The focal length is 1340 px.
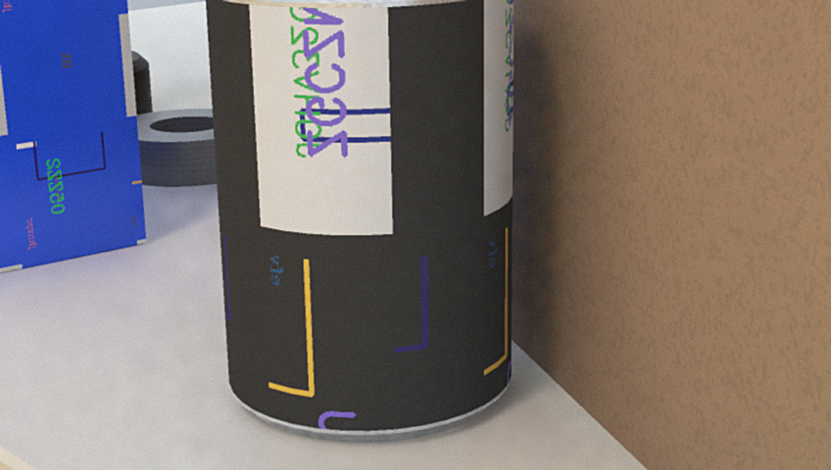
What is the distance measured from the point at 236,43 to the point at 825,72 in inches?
5.30

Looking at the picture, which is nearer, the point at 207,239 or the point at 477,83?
the point at 477,83

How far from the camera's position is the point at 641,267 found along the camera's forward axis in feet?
0.987

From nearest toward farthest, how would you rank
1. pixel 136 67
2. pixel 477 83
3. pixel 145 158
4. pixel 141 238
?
1. pixel 477 83
2. pixel 141 238
3. pixel 145 158
4. pixel 136 67

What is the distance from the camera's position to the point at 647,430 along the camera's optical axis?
1.006 ft

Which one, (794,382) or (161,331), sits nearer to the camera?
(794,382)

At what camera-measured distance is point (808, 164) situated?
0.766 feet

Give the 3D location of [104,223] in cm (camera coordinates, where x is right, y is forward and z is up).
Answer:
(-10.8, 46.7, 0.4)

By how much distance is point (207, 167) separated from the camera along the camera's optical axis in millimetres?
552

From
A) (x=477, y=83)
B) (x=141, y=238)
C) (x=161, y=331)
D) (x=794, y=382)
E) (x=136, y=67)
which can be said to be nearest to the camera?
(x=794, y=382)

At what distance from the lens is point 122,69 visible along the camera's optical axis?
457 millimetres

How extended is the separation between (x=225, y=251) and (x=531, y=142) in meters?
0.086

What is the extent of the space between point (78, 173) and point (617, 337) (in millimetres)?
219

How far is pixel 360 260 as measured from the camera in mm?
306

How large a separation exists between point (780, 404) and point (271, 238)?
12.2 cm

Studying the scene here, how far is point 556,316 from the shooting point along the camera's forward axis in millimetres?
352

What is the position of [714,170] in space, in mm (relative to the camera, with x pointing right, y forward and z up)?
(59, 265, 13)

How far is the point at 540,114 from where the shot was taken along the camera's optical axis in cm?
34.8

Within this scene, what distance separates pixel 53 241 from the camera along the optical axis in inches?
17.99

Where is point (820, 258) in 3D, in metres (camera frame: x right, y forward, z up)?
(0.070, 0.233, -0.004)

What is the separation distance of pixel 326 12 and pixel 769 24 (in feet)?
0.317

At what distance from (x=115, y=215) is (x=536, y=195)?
17.7 cm

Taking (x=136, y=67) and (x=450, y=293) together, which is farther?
(x=136, y=67)
